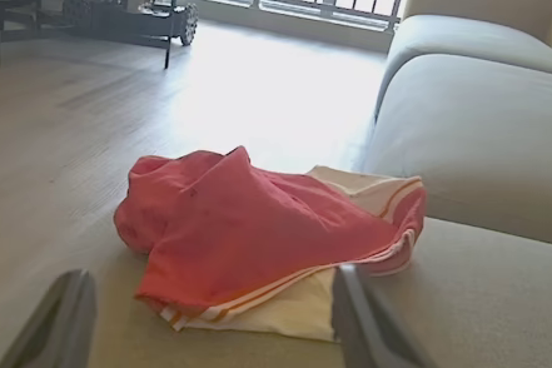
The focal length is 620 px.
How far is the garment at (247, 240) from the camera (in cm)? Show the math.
Physical size: about 20.3 cm
Endpoints: (117, 231), (411, 253)
Size in the image = sqrt((411 - 117)^2 + (253 - 231)^2) = 295 px
Depth = focal length * physical size / size in the image = 620 * 20.3 / 295 = 42.7 cm
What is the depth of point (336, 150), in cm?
187.3
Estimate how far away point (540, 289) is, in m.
0.442
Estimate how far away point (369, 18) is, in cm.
363.9
